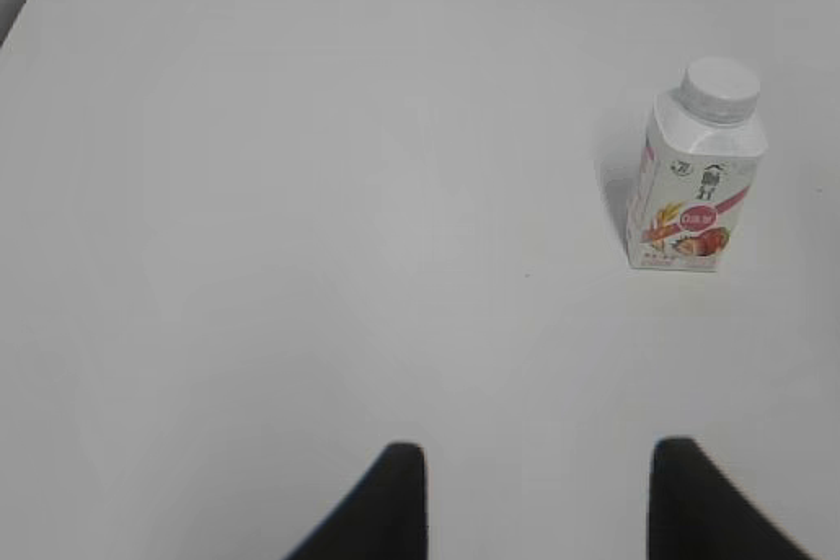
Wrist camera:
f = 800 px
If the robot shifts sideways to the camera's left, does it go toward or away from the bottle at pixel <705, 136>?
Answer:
Away from.
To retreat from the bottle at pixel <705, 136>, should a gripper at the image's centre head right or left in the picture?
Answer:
Left.
